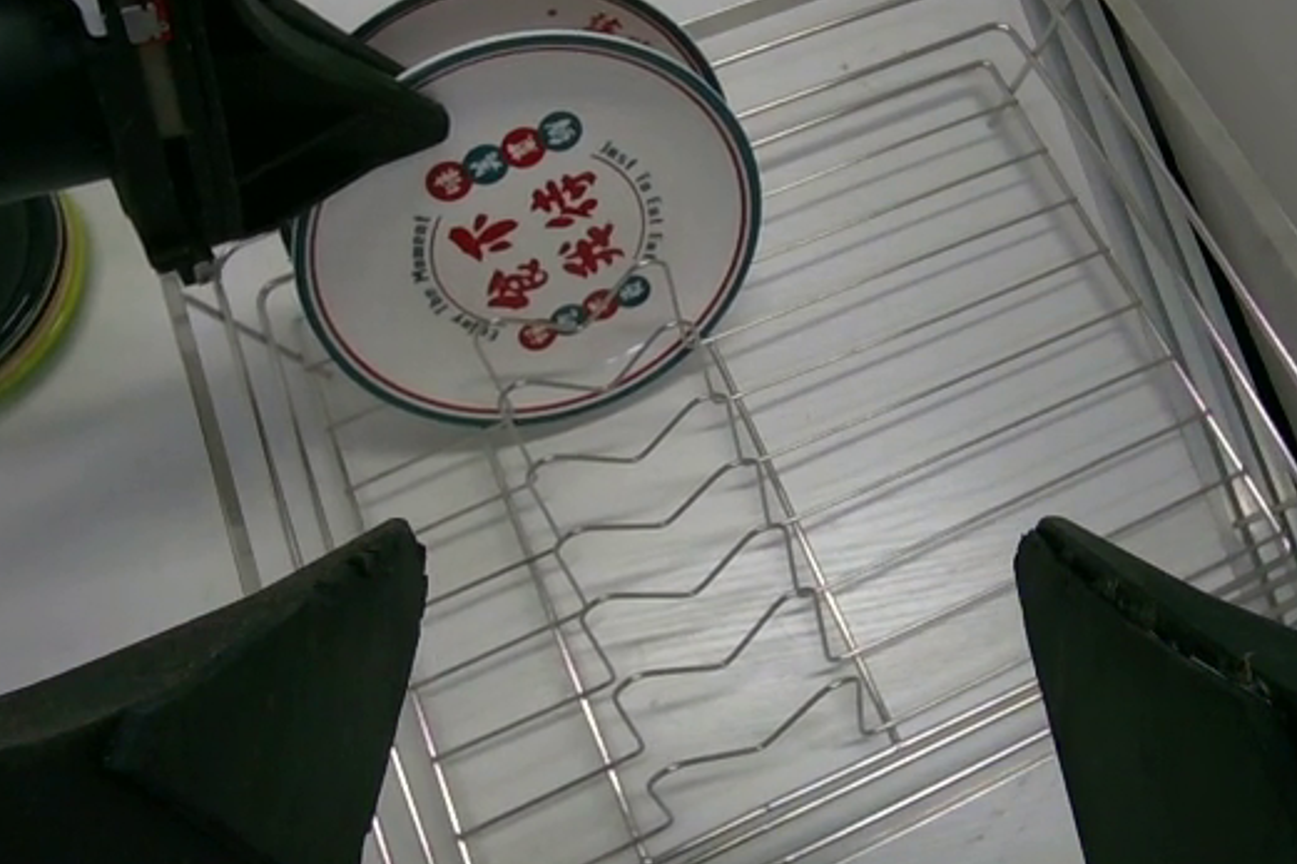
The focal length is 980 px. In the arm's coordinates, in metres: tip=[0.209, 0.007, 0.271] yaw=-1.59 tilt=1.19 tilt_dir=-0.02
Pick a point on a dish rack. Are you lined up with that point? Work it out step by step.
Dish rack: at (725, 646)
Where the gripper would land, going straight down: (720, 672)
Error right in the picture ≈ 0.003 m
Error up in the picture ≈ 0.011 m
Picture right, in the arm's axes = (cos(yaw), sin(yaw)) = (cos(-1.59), sin(-1.59)) = (-0.019, -1.000)
Picture up, in the arm's axes = (-sin(yaw), cos(yaw)) = (1.000, -0.019)
Move = error right * picture right + error up * picture up = 0.003 * (-0.019, -1.000) + 0.011 * (1.000, -0.019) = (0.011, -0.003) m
New position = tip + move = (0.209, 0.007) + (0.011, -0.003) = (0.220, 0.004) m
Length of the move = sqrt(0.011^2 + (-0.003)^2) = 0.011 m
Lined up (within 0.02 m)? 0.011 < 0.02, so yes
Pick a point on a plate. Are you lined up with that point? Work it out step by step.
Plate: at (526, 267)
Where the gripper would land, going straight down: (720, 672)
Error right in the picture ≈ -0.076 m
Error up in the picture ≈ 0.152 m
Picture right, in the arm's axes = (cos(yaw), sin(yaw)) = (cos(-1.59), sin(-1.59)) = (-0.019, -1.000)
Picture up, in the arm's axes = (-sin(yaw), cos(yaw)) = (1.000, -0.019)
Move = error right * picture right + error up * picture up = -0.076 * (-0.019, -1.000) + 0.152 * (1.000, -0.019) = (0.153, 0.073) m
New position = tip + move = (0.209, 0.007) + (0.153, 0.073) = (0.362, 0.080) m
Length of the move = sqrt(0.153^2 + 0.073^2) = 0.170 m
Lined up (within 0.02 m)? 0.170 >= 0.02, so no
